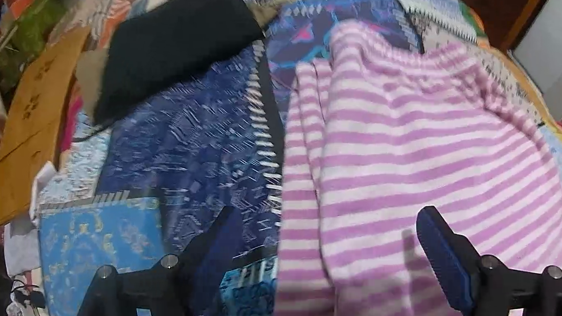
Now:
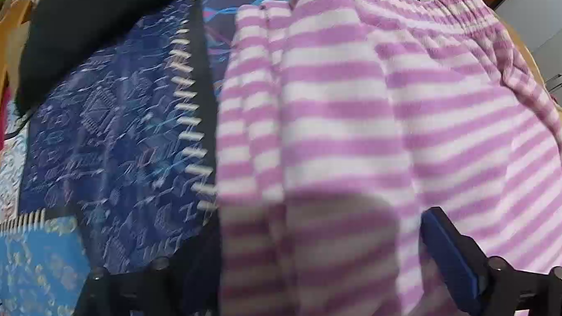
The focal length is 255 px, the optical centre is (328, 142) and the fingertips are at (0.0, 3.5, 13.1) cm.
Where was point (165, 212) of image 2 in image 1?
[241, 193]
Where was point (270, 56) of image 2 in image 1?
[319, 94]
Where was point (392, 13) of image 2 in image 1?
[396, 65]
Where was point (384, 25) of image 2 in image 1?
[390, 73]
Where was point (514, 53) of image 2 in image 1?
[493, 85]
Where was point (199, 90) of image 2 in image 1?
[269, 117]
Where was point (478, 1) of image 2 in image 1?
[462, 49]
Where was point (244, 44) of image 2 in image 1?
[302, 87]
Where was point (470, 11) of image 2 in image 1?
[454, 58]
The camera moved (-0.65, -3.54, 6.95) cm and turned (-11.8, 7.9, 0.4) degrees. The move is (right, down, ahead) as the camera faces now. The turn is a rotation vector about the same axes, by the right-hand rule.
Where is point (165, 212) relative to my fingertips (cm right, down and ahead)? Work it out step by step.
Match in image 1: (241, 193)
Lens distortion: too large to triangulate
Depth ≈ 11.1 cm
Right of the camera ≈ -8.7 cm
Down from the camera ≈ 3.7 cm
From the fingertips = (right, down, depth) - fingertips = (-8.7, 3.7, 11.1) - (0.0, 3.5, 13.1) = (-8.7, 0.2, -2.0) cm
Between the fingers? no
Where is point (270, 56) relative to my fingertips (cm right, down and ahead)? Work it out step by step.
Match in image 1: (319, 94)
Lens distortion: too large to triangulate
Depth ≈ 11.4 cm
Right of the camera ≈ -2.8 cm
Down from the camera ≈ -4.1 cm
From the fingertips = (right, down, depth) - fingertips = (-2.8, -4.1, 11.4) - (0.0, 3.5, 13.1) = (-2.8, -7.6, -1.7) cm
Between the fingers? no
